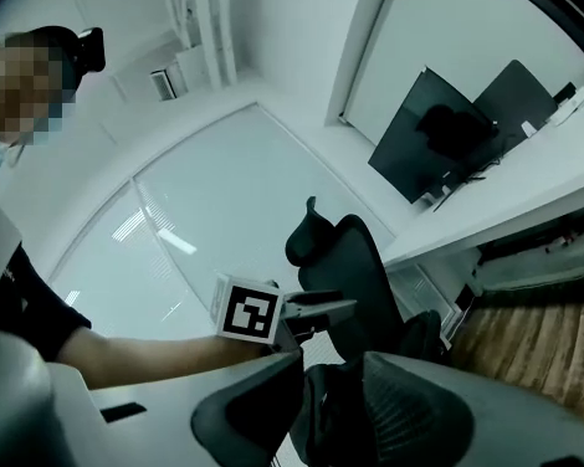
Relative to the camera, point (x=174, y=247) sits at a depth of 46.2 inches.
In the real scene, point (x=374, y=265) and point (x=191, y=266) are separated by 42.1 inches, point to point.
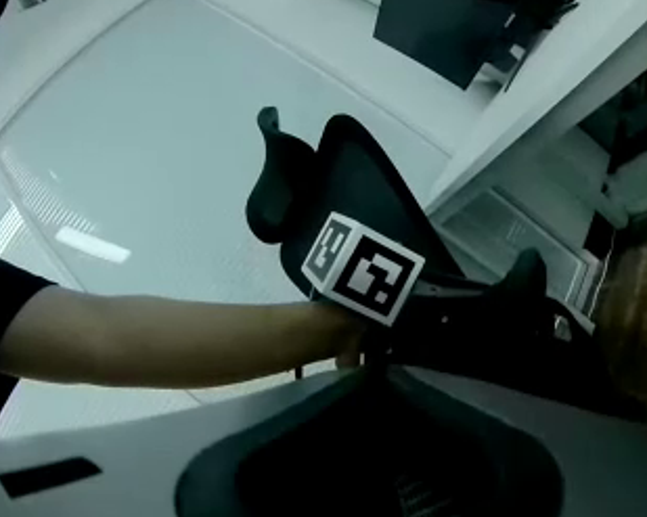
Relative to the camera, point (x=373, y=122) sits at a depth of 44.6 inches.
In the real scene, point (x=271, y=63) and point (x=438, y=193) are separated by 36.8 inches, point to point.
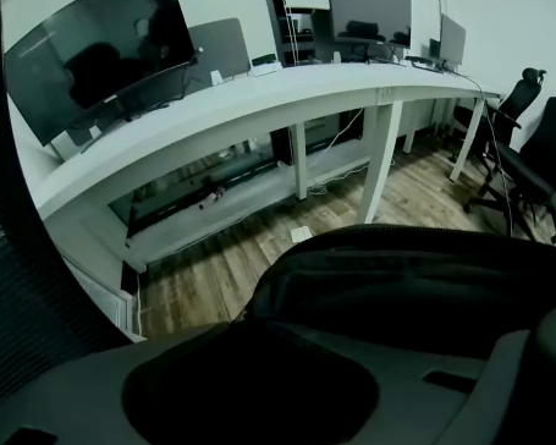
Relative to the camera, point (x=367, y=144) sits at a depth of 67.2 inches.
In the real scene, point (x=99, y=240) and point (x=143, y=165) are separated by 37.5 inches, point to point.
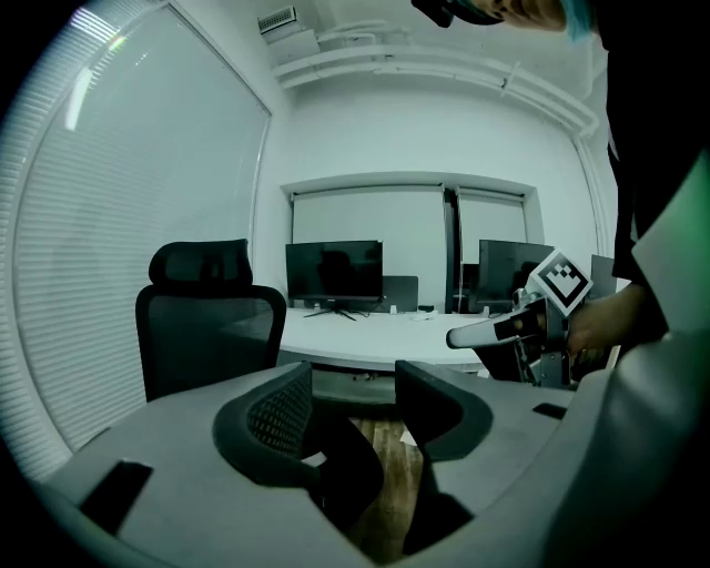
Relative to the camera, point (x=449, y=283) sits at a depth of 51.6 inches.
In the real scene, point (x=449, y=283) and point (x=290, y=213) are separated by 62.2 inches, point to point.
